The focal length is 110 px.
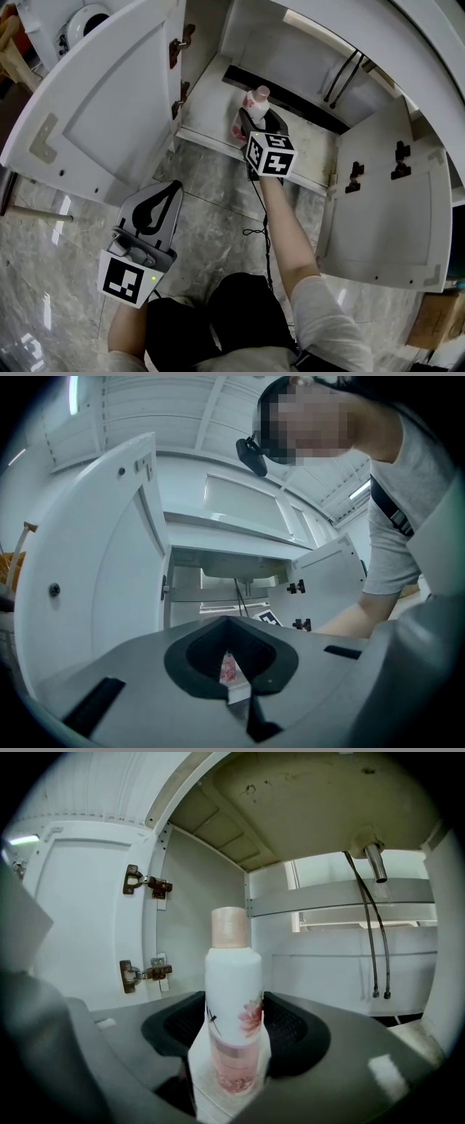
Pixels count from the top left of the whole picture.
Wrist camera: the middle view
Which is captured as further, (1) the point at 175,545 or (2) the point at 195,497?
(2) the point at 195,497

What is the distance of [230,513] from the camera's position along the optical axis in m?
1.325

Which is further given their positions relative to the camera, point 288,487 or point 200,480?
point 288,487

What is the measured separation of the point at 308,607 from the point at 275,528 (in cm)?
139.9

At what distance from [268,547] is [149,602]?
0.461 meters

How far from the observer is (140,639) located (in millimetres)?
58

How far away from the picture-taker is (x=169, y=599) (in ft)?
1.912

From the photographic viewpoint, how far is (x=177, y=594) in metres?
0.637

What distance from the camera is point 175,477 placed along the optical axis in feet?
3.343

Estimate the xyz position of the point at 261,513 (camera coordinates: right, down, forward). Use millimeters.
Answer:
(462, -747, 1571)

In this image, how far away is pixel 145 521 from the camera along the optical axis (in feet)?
0.457

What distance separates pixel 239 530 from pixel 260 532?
0.323 ft

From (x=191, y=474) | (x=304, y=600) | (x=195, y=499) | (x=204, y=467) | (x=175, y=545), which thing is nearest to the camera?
(x=175, y=545)

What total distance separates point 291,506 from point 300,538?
76.4 cm

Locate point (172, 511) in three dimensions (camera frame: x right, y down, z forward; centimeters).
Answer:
(-19.0, -16.5, 31.2)

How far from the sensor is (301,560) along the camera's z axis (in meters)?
0.473

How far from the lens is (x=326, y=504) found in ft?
8.269

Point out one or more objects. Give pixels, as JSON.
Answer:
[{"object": "bottle", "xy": [227, 667]}]
